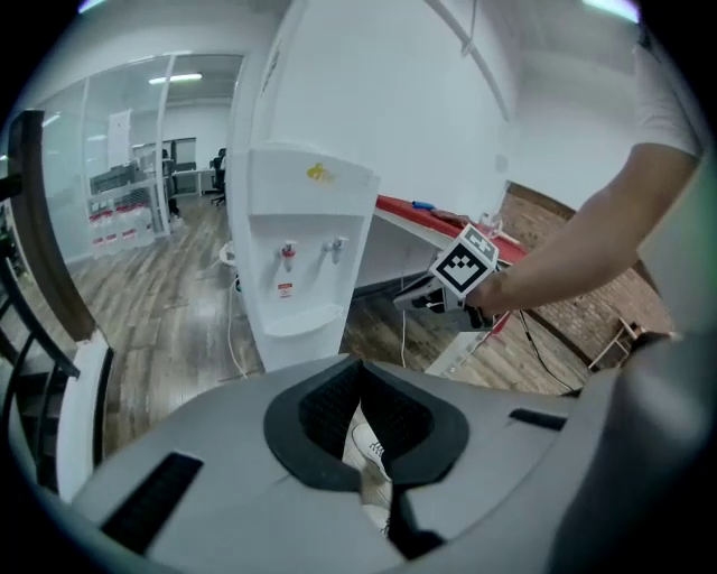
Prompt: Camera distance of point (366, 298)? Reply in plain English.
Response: The estimated depth of point (366, 298) from the camera is 130.9 cm.

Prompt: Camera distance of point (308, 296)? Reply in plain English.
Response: The estimated depth of point (308, 296) from the camera is 44.2 cm.

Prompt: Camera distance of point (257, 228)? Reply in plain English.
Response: The estimated depth of point (257, 228) from the camera is 25.5 cm.

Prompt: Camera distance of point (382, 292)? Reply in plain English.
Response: The estimated depth of point (382, 292) from the camera is 142.4 cm.

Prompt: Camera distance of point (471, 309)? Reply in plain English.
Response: The estimated depth of point (471, 309) from the camera is 25.0 cm.

